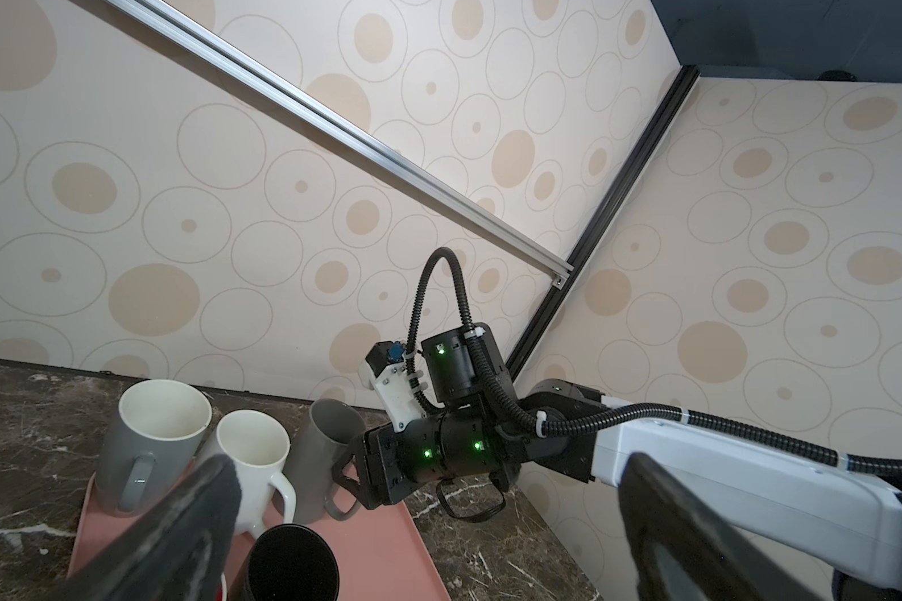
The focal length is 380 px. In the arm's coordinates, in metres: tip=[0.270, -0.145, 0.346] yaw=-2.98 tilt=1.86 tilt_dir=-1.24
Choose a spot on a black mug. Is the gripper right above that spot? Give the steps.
Black mug: pixel (292, 571)
Where the gripper would land: below the image
Error right in the image: about 0.022 m
Error up in the image: about 0.226 m
Image right, in the arm's axes = (cos(yaw), sin(yaw)) = (cos(-2.98), sin(-2.98)) = (-0.987, -0.161)
Image up, in the arm's axes = (-sin(yaw), cos(yaw)) = (0.161, -0.987)
Move = error right * image right + error up * image up = 0.022 * (-0.987, -0.161) + 0.226 * (0.161, -0.987) = (0.015, -0.227) m
Goal = tip + move = (0.270, -0.145) + (0.015, -0.227) = (0.285, -0.372) m
Length of the move = sqrt(0.015^2 + (-0.227)^2) = 0.227 m
Lined up (within 0.02 m)? 0.227 >= 0.02, so no
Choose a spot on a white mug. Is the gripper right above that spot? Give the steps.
White mug: pixel (251, 438)
Where the gripper would land: below the image
Error right in the image: about -0.077 m
Error up in the image: about 0.336 m
Image right, in the arm's axes = (cos(yaw), sin(yaw)) = (cos(-2.98), sin(-2.98)) = (-0.987, -0.161)
Image up, in the arm's axes = (-sin(yaw), cos(yaw)) = (0.161, -0.987)
Move = error right * image right + error up * image up = -0.077 * (-0.987, -0.161) + 0.336 * (0.161, -0.987) = (0.130, -0.319) m
Goal = tip + move = (0.270, -0.145) + (0.130, -0.319) = (0.400, -0.464) m
Length of the move = sqrt(0.130^2 + (-0.319)^2) = 0.344 m
Lined up (within 0.02 m)? 0.344 >= 0.02, so no
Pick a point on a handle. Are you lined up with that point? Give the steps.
Handle: pixel (144, 462)
Where the gripper would land: below the image
Error right in the image: about -0.136 m
Error up in the image: about 0.223 m
Image right, in the arm's axes = (cos(yaw), sin(yaw)) = (cos(-2.98), sin(-2.98)) = (-0.987, -0.161)
Image up, in the arm's axes = (-sin(yaw), cos(yaw)) = (0.161, -0.987)
Move = error right * image right + error up * image up = -0.136 * (-0.987, -0.161) + 0.223 * (0.161, -0.987) = (0.170, -0.198) m
Goal = tip + move = (0.270, -0.145) + (0.170, -0.198) = (0.440, -0.343) m
Length of the move = sqrt(0.170^2 + (-0.198)^2) = 0.261 m
Lined up (within 0.02 m)? 0.261 >= 0.02, so no
